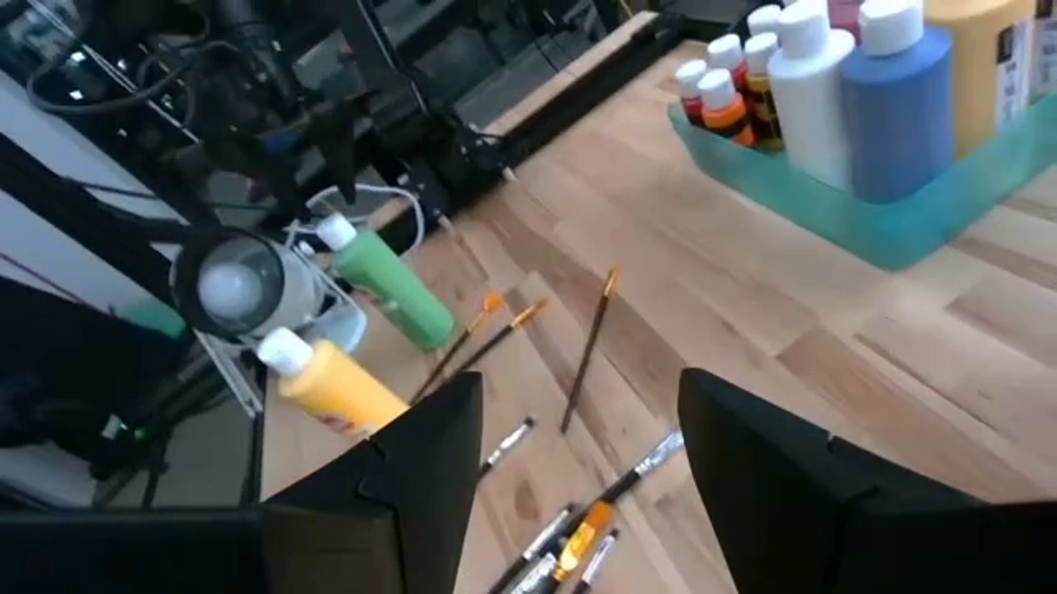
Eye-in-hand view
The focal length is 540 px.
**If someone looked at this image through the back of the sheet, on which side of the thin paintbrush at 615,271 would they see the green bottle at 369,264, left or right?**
right

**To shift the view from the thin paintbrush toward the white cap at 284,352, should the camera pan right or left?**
left

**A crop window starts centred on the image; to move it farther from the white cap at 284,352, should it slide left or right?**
right

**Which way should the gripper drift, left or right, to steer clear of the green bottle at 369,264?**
right

